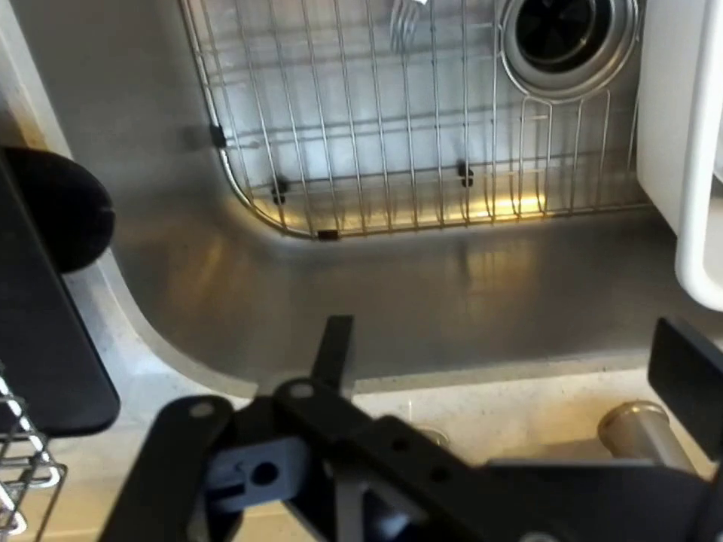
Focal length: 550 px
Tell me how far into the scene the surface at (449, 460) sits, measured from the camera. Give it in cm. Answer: The depth is 8.7 cm.
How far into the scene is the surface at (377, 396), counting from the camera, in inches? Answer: Close to 16.0 in.
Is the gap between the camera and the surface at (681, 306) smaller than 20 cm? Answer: no
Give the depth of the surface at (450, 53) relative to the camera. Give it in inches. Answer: Estimated at 19.6 in.
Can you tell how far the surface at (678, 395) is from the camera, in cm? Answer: 14.0 cm, roughly.
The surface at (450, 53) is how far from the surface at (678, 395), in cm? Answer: About 42.5 cm, straight-line.
